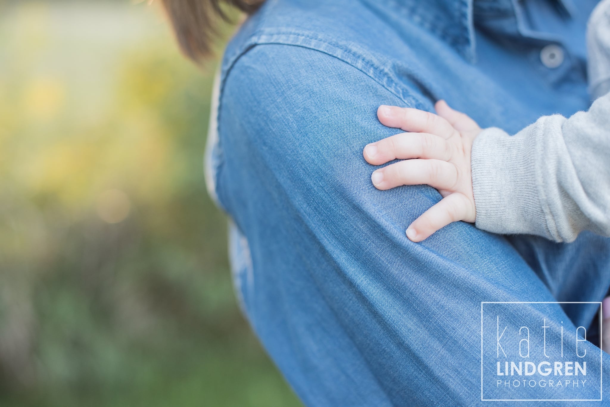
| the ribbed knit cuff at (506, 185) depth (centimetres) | 34 |
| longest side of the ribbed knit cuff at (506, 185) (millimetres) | 55 |
